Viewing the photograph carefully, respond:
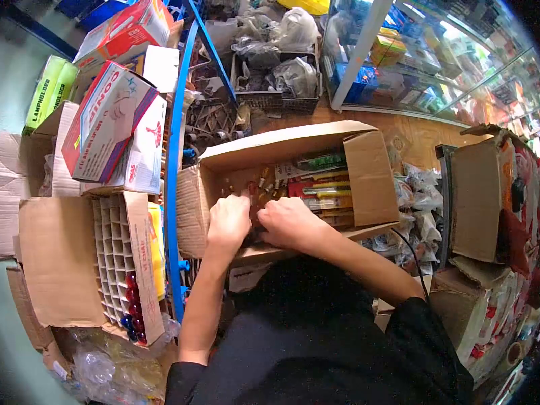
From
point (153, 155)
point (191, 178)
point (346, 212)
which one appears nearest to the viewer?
point (153, 155)

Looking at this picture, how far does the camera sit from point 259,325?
1.335 ft

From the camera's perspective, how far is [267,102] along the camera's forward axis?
3.115ft

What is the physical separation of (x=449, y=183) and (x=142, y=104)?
57.8 cm

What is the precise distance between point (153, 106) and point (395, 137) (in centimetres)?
119.8

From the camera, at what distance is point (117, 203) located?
253mm

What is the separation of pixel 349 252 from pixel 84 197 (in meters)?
0.451

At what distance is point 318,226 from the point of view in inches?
12.31

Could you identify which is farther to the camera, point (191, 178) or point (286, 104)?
point (286, 104)

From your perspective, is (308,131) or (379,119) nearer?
(308,131)

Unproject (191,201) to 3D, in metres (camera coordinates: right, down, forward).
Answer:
(-0.149, -0.002, 0.376)

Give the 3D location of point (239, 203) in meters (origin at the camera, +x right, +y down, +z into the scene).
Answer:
(-0.055, 0.002, 0.365)

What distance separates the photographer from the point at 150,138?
301 mm

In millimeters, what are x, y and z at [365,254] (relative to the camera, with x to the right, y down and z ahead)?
(151, 81, 294)

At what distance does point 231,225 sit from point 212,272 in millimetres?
81

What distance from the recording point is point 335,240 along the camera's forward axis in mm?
301

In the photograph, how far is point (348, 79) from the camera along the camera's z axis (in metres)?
0.682

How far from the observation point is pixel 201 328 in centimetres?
28.0

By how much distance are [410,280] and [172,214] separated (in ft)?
1.494

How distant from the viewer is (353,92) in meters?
0.812

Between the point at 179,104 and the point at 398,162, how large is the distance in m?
1.128

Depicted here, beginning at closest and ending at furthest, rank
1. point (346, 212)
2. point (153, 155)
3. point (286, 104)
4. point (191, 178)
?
point (153, 155) → point (191, 178) → point (346, 212) → point (286, 104)

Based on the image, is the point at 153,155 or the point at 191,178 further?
the point at 191,178
